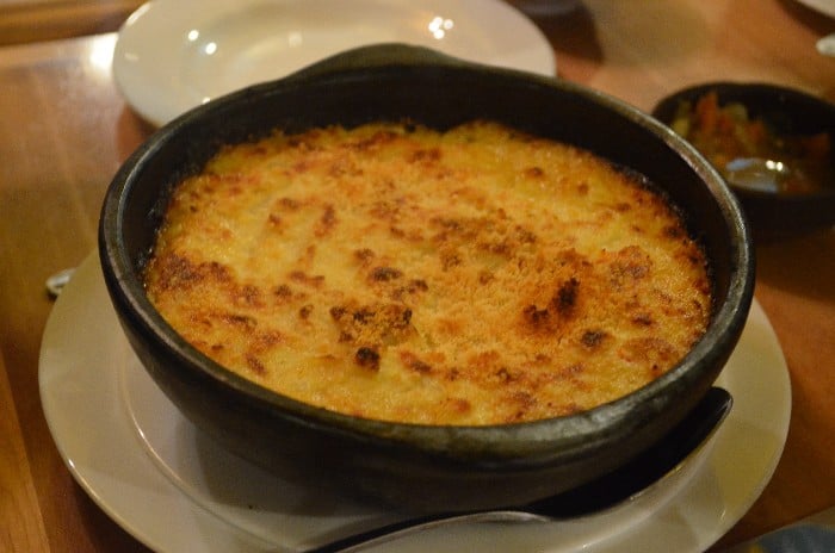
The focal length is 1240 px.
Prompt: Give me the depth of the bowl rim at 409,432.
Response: Close to 12.1 in.

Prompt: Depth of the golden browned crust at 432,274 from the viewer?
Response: 15.3 in from the camera.

